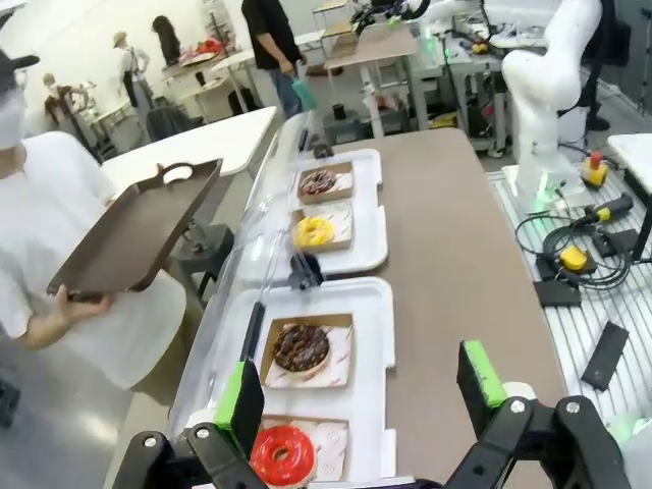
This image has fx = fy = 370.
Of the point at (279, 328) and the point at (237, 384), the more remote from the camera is the point at (279, 328).
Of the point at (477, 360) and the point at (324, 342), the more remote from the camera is the point at (324, 342).
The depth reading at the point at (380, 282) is 632 mm.
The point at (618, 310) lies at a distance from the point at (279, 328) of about 747 mm.
